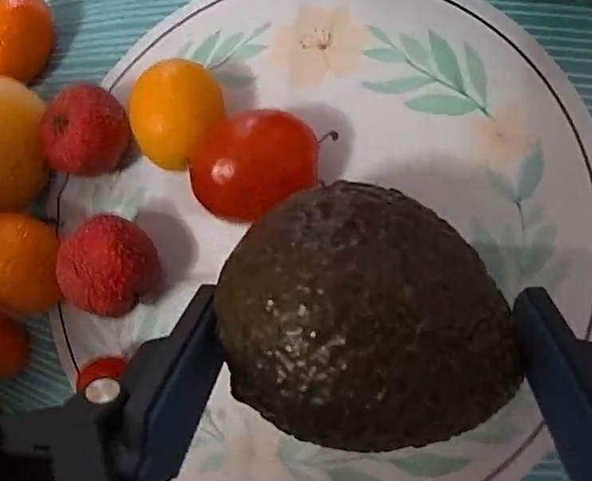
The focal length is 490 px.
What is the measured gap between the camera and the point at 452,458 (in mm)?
128

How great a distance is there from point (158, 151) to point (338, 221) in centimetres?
7.3

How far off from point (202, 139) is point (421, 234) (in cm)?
7.5

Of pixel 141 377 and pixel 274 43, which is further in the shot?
pixel 274 43

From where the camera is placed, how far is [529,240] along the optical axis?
0.420 feet

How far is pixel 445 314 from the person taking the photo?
0.085 metres

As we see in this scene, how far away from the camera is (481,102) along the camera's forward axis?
136mm

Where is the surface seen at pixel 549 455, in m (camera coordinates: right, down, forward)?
(0.070, 0.066, 0.119)

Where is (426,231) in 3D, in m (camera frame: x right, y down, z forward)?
(0.025, -0.001, 0.091)

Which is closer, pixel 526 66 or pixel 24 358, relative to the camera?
pixel 526 66

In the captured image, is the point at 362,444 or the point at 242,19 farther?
the point at 242,19

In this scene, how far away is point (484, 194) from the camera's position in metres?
0.133

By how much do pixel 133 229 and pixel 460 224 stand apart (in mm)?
98

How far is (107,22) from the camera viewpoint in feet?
0.613

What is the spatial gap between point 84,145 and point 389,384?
12.3cm

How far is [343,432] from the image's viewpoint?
0.089m

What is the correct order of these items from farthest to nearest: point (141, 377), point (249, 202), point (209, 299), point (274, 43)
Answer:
point (274, 43), point (249, 202), point (209, 299), point (141, 377)

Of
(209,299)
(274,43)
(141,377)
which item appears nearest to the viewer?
(141,377)

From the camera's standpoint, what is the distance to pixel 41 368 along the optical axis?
0.576ft

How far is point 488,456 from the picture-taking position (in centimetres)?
12.5

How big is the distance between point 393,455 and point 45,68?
0.210 metres

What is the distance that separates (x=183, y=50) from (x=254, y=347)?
12.5 centimetres

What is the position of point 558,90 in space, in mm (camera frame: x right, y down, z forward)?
(80, -44, 129)
